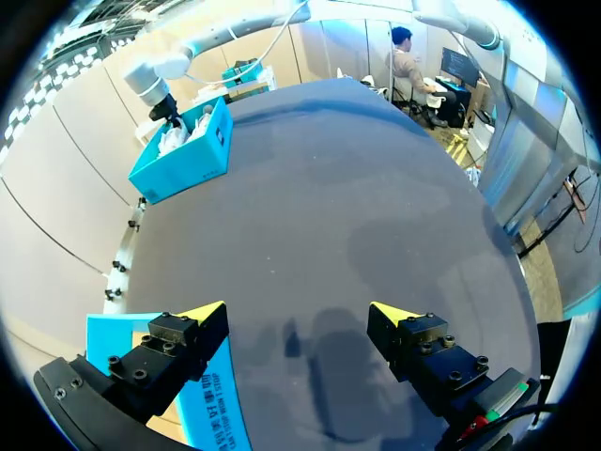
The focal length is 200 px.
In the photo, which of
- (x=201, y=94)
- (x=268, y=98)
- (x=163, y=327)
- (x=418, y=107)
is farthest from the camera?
(x=418, y=107)

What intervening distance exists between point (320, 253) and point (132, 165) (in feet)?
8.134

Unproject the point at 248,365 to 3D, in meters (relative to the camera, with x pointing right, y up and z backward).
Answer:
(-0.082, -0.222, -0.264)

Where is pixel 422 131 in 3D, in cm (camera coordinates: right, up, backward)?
(40.4, 32.5, -49.9)

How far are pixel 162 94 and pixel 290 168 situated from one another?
0.532m

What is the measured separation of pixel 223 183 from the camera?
0.502 m

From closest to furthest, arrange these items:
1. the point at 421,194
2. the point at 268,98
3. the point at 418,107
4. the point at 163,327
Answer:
1. the point at 163,327
2. the point at 421,194
3. the point at 268,98
4. the point at 418,107

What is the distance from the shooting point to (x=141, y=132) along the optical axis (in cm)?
153.9

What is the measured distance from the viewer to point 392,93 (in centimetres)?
150.7

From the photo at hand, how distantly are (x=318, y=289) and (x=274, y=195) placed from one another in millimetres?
233

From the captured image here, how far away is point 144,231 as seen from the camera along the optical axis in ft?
1.568

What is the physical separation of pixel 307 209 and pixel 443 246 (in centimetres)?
28.8

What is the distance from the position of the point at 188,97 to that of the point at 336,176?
2.736m

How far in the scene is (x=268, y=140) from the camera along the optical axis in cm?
57.6

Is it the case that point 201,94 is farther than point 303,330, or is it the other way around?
point 201,94

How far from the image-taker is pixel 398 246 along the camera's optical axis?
328mm

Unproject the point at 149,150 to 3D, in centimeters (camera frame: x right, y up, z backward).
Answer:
(-54.7, 29.3, -53.6)

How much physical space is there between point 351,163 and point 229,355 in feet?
1.598

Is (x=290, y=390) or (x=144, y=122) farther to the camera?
(x=144, y=122)

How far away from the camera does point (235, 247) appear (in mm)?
388

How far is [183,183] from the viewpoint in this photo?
50.9cm

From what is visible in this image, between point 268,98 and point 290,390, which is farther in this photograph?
point 268,98

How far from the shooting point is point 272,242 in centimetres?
37.9
